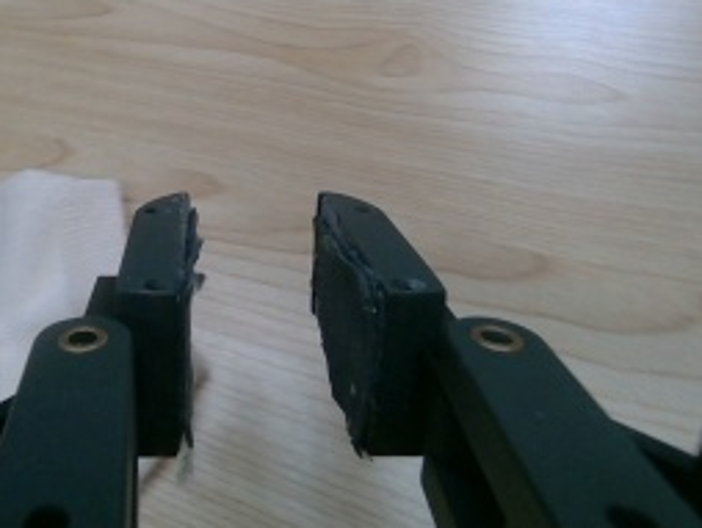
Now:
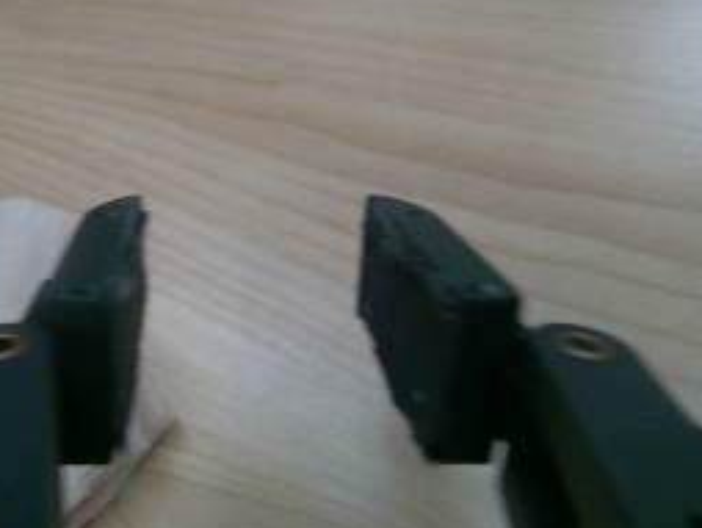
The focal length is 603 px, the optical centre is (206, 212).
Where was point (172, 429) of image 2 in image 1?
out of view
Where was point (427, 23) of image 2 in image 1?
[268, 418]
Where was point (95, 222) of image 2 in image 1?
on the gripper
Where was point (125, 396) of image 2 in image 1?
on the gripper
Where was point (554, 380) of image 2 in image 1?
on the gripper
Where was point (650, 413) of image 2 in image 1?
on the gripper
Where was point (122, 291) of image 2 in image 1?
on the gripper
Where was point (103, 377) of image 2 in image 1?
on the gripper
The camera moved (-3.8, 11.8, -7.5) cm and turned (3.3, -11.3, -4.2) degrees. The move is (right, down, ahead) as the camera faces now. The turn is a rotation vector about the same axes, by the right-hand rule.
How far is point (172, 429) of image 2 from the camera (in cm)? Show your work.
In image 1: out of view, so can't triangulate
Depth ~ 14.0 cm
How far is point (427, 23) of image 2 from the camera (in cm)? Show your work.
In image 1: (268, 418)
Lens distortion: small
Corrected for the turn = (268, 418) rotated by (-3.3, 11.3, 4.2) degrees = (377, 475)
Parallax in y = 475 - 23 = 452 px
Pixels from centre = 475 - 212 = 263 px
Depth = (focal length * move down - pixels from centre * move ahead) / parallax = (603 * 11.8 - 263 * (-7.5)) / 452 = (7115.4 - (-1972.5)) / 452 = 9087.9 / 452 = 20.1 cm
